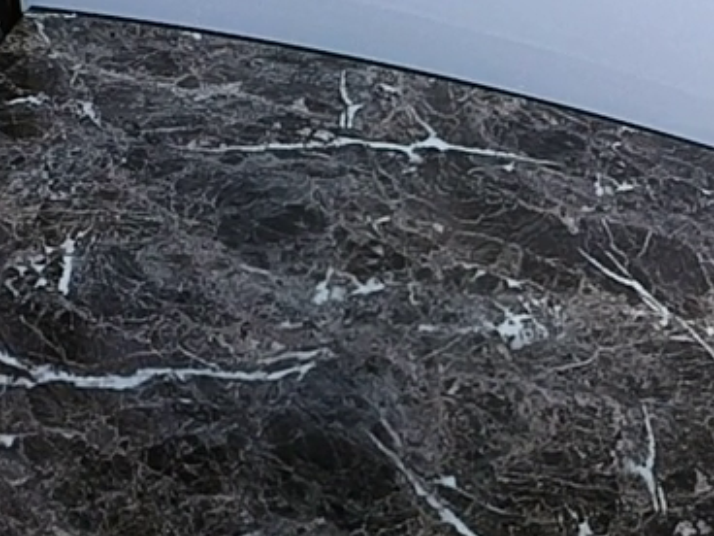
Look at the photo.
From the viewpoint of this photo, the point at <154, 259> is 37.2 cm away.
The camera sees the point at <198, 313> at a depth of 35.8 cm.
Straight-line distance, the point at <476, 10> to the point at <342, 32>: 11.5 cm.
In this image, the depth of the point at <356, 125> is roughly 48.3 cm.
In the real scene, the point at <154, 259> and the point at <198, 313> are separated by 4.5 cm, point to point.
